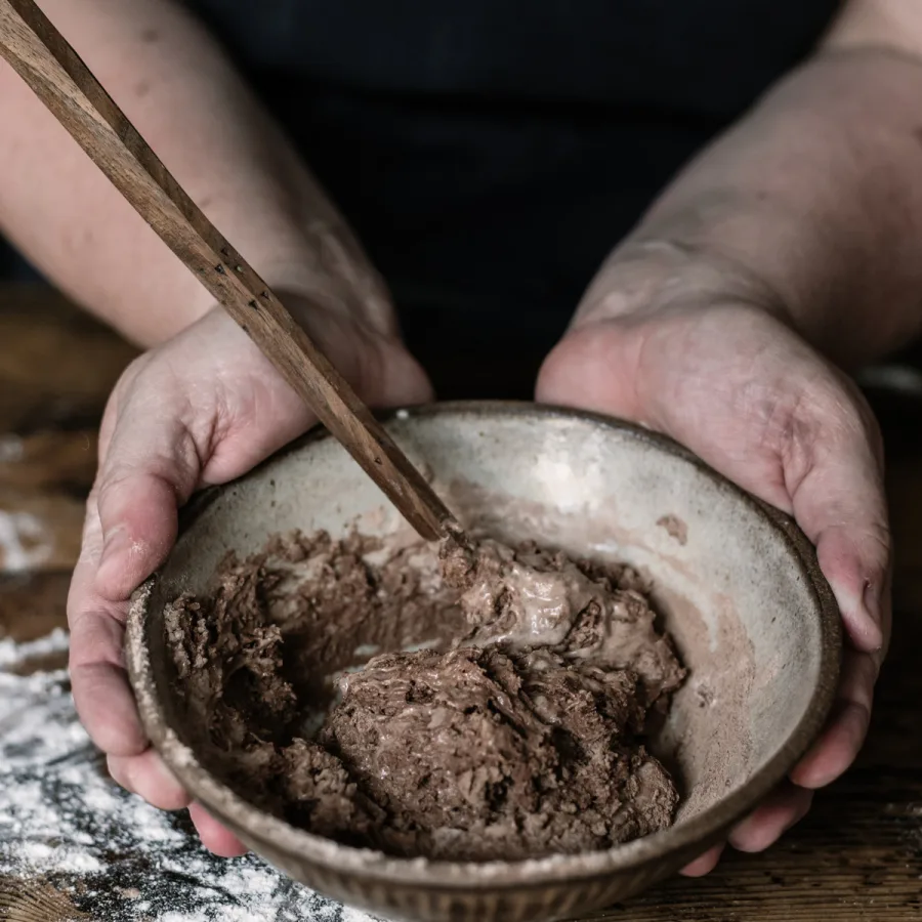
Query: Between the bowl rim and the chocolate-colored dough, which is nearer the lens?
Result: the bowl rim
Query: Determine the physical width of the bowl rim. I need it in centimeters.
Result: about 16.6 cm
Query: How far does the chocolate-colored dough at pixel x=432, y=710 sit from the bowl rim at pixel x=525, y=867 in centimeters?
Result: about 8.4 cm
